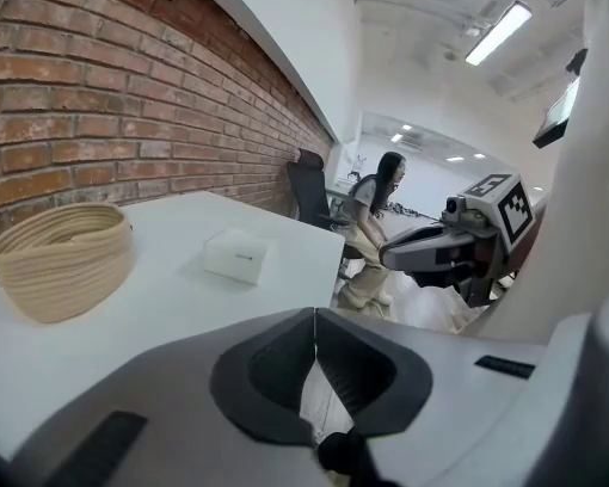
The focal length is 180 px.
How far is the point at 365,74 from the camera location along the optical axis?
83.43 inches

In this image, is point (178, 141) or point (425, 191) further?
point (425, 191)

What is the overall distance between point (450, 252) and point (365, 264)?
1.147m

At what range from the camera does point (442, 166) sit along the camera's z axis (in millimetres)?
3253

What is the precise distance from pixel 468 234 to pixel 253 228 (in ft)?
1.484

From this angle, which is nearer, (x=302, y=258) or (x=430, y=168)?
(x=302, y=258)

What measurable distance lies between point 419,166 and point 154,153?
467.3cm

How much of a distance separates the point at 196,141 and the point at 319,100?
1.052 metres

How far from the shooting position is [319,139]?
1905mm

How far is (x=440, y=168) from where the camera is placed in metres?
3.299

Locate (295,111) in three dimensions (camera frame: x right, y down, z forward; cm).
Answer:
(-7.8, -97.0, 112.2)

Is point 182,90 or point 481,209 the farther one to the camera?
point 182,90

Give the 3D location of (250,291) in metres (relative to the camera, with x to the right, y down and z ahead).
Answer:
(-0.083, 0.075, 0.272)

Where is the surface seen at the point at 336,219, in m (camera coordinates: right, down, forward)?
(0.224, -0.172, 1.254)

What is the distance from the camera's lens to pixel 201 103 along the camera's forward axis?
0.473 metres

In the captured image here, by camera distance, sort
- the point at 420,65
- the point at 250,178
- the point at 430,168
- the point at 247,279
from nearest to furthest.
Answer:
the point at 247,279 < the point at 250,178 < the point at 420,65 < the point at 430,168

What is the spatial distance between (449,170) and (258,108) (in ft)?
14.610

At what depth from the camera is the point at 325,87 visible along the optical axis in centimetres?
111.6

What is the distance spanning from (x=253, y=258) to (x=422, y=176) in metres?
4.614

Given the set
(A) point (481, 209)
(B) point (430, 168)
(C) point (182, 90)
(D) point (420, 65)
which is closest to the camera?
(A) point (481, 209)

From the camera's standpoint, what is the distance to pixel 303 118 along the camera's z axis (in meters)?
1.301

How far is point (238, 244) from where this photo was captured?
269 mm

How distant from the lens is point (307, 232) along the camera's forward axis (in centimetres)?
54.4
